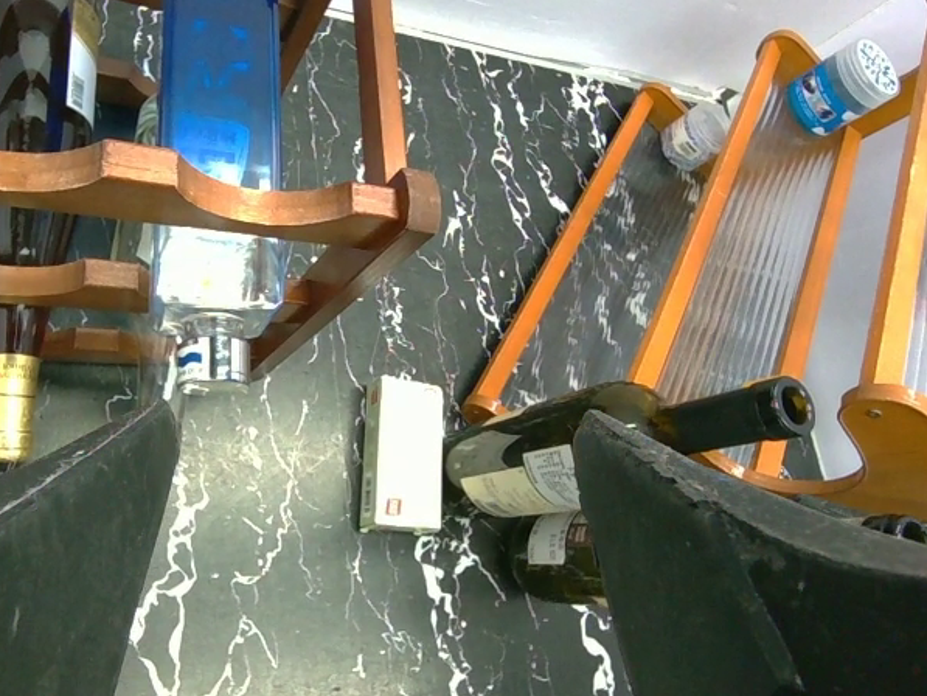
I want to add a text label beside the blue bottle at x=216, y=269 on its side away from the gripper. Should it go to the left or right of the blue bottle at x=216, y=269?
left
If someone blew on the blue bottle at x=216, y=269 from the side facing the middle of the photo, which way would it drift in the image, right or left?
left
